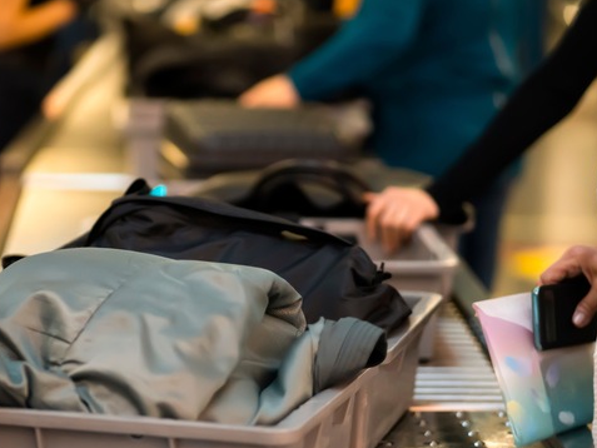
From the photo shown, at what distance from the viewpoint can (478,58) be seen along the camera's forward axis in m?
3.45

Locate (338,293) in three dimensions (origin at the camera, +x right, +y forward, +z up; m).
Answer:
(0.05, 1.60, -0.08)

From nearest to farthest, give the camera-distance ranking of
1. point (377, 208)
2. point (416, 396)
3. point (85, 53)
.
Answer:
point (416, 396) → point (377, 208) → point (85, 53)

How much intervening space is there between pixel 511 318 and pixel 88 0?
4082 millimetres

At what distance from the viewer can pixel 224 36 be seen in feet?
16.1

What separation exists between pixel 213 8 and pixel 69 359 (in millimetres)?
4848

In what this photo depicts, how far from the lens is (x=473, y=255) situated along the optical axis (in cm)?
344

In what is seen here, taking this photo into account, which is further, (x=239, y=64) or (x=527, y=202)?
(x=527, y=202)

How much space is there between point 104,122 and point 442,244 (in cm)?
251

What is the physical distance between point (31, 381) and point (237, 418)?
0.19 metres

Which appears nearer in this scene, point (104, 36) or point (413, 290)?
point (413, 290)

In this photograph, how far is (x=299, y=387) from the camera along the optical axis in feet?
4.19

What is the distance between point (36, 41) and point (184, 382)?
385cm

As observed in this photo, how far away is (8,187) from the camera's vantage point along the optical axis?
323 cm

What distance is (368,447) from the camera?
61.4 inches

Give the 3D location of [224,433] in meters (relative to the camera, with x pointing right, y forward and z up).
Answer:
(-0.06, 1.18, -0.18)

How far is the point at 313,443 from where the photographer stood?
1.30 meters

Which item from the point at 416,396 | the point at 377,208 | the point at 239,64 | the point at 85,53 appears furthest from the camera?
the point at 85,53

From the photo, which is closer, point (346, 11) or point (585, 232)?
point (346, 11)

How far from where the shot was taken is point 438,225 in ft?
7.75

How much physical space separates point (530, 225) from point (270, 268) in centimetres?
547

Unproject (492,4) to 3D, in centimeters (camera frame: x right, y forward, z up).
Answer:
(47, 339, 54)

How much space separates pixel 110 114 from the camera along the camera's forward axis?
465 centimetres
